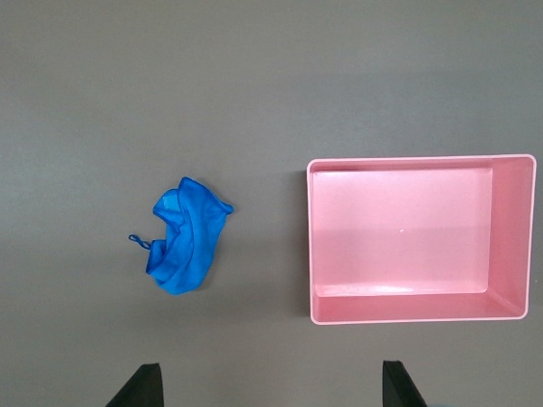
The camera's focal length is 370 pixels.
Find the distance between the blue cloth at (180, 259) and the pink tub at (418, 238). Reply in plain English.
The straight-line distance between the blue cloth at (180, 259) and the pink tub at (418, 238) is 39.8 cm.
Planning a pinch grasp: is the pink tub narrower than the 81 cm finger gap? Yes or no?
Yes.
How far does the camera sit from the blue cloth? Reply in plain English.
From the viewpoint of this photo, the blue cloth is 61.5 cm away.
